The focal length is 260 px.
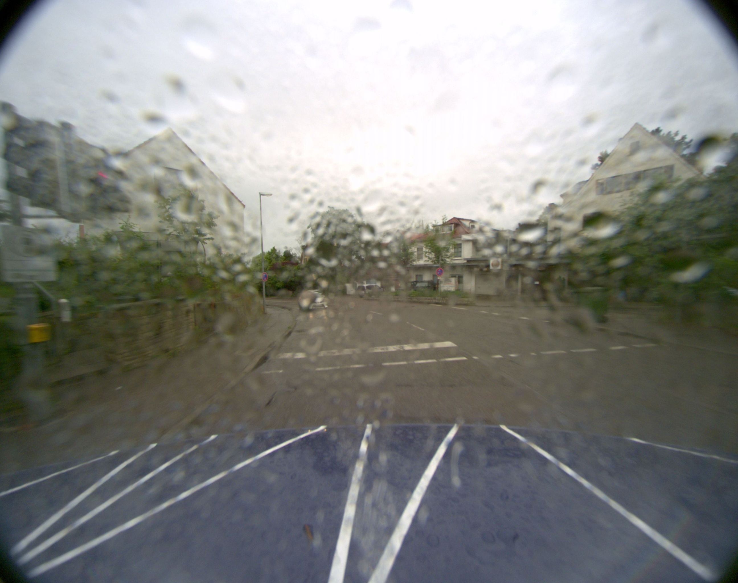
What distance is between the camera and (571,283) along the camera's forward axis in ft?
72.0

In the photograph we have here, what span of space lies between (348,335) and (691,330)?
31.2 ft

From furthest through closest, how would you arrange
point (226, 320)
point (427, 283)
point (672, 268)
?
point (427, 283)
point (226, 320)
point (672, 268)

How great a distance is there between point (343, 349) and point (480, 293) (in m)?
25.0

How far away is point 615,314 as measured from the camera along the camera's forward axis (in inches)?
521

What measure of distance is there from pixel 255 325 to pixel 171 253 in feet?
37.0

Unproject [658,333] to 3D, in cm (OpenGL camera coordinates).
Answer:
(789, -108, -710)

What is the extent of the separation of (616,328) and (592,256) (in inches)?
495

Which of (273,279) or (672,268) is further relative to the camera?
(273,279)

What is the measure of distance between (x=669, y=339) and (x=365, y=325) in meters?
9.45

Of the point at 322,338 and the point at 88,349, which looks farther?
the point at 322,338

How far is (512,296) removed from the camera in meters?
25.6

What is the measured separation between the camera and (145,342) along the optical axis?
511cm

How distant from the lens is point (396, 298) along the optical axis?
24.0 metres

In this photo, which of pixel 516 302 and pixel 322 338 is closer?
pixel 322 338

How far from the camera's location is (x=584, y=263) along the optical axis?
1901cm

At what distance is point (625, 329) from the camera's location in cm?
821

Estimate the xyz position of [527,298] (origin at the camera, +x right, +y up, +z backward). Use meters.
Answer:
(14.75, -0.34, -24.38)

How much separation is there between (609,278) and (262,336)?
25194mm

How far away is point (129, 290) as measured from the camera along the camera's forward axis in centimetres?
724

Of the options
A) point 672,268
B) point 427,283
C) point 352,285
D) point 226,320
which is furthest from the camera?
point 352,285

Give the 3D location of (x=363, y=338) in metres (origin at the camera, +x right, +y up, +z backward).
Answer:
(-0.24, -1.48, -8.63)

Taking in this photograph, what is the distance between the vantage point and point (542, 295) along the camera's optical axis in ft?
77.2
